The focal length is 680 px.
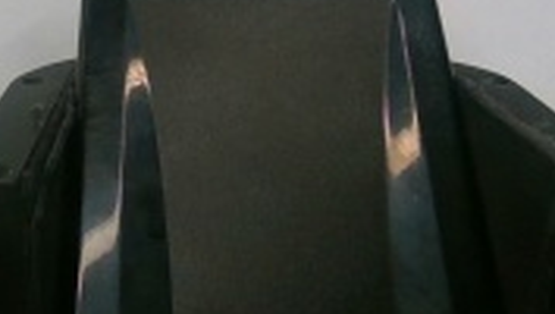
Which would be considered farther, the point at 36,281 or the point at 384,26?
the point at 384,26

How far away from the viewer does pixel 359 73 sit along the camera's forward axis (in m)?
0.09

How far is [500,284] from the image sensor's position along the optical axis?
8.3 cm

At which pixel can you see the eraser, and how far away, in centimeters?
(258, 230), 7.7 centimeters

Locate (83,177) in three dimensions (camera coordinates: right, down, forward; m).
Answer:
(-0.023, 0.002, 0.079)

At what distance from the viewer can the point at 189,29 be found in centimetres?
8.7

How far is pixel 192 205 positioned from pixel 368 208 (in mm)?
20

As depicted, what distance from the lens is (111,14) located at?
8.7 cm

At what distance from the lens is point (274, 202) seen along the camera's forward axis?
79 mm

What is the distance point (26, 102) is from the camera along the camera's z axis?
0.08 m

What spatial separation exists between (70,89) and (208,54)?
19 millimetres

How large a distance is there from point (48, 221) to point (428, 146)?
0.05 m

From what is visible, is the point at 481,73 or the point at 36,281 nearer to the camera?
the point at 36,281

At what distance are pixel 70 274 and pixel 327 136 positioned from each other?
0.03 metres

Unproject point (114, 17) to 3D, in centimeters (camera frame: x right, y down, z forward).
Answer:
(-2.2, -1.8, 8.7)

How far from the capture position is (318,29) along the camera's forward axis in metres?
0.09

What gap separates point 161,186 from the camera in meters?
0.08
